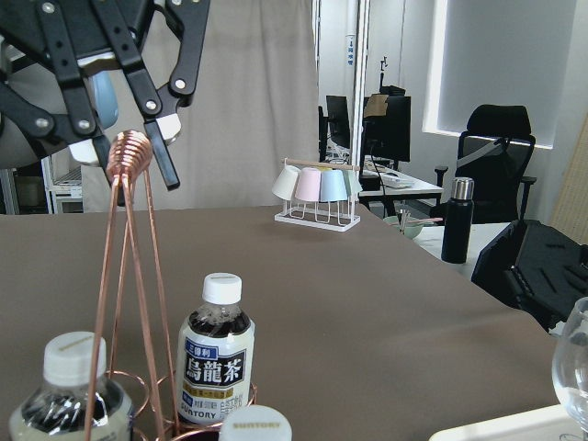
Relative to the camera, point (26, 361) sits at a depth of 0.58 meters.
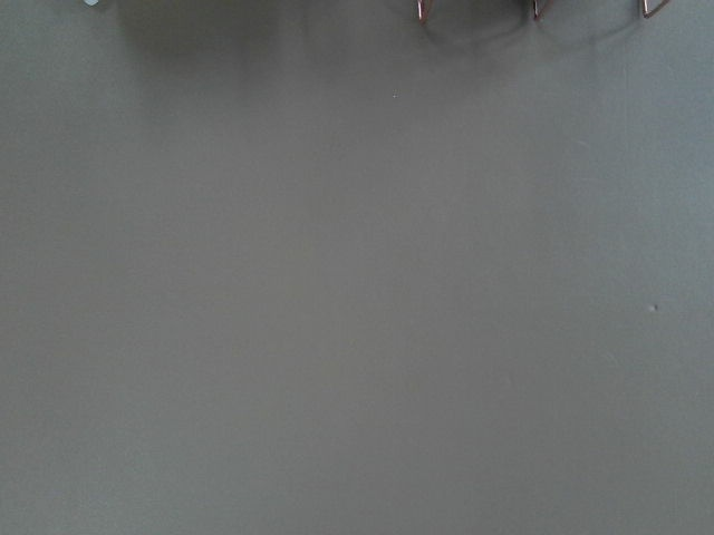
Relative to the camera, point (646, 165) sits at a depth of 0.40 meters.
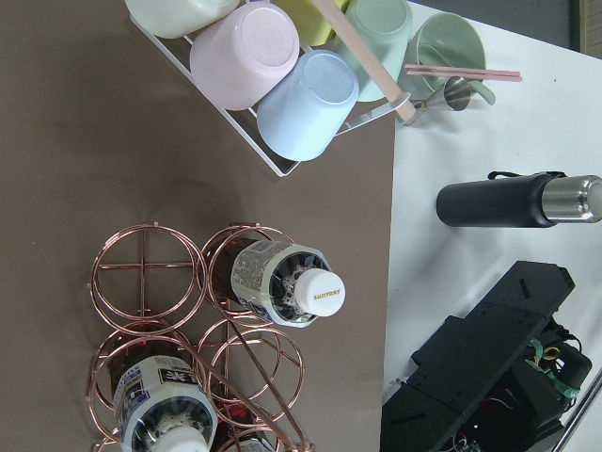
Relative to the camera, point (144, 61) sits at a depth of 0.45 meters.
